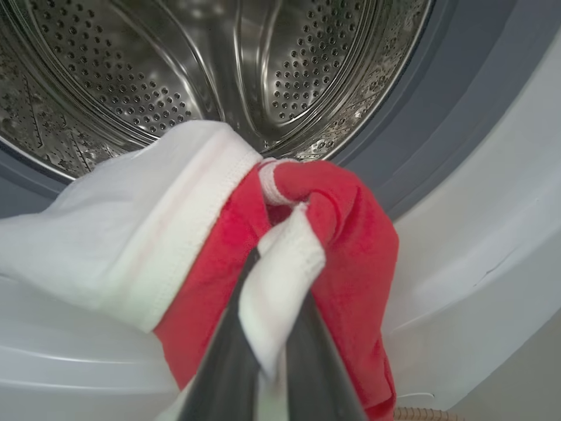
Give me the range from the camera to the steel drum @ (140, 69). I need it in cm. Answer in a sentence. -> The distance from the camera to the steel drum @ (140, 69) is 40.2 centimeters.
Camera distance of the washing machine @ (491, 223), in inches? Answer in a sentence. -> The washing machine @ (491, 223) has a depth from the camera of 6.5 inches.
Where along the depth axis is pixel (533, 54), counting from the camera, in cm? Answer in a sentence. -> The depth of pixel (533, 54) is 11.4 centimeters.
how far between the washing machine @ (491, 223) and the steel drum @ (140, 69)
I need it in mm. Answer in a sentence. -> The segment joining the washing machine @ (491, 223) and the steel drum @ (140, 69) has a length of 448 millimeters.
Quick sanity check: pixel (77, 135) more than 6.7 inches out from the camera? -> yes
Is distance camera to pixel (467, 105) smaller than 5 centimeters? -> no
